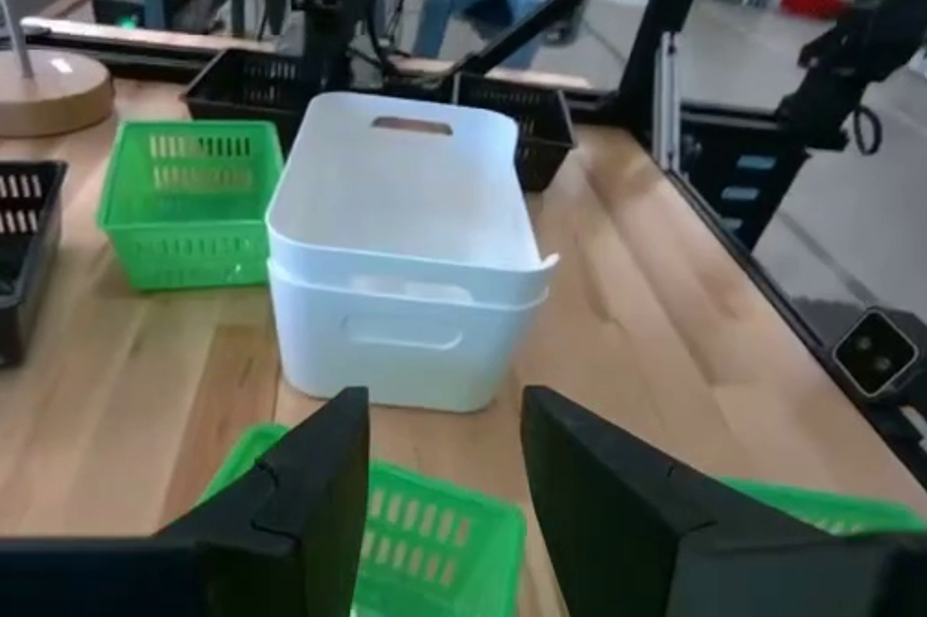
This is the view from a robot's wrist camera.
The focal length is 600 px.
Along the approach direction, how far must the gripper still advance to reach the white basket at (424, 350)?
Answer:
0.173 meters
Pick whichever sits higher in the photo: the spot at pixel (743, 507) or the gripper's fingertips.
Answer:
the gripper's fingertips
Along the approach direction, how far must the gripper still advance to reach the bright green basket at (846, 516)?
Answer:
0.107 meters
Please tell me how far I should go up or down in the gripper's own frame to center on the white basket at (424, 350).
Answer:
down by 0.062 meters
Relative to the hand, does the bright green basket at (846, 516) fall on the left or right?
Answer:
right
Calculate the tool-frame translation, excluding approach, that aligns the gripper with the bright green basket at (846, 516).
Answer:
right by 0.176 meters and down by 0.109 meters
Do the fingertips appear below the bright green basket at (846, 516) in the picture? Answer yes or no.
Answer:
no
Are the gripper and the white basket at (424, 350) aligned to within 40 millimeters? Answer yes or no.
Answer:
no
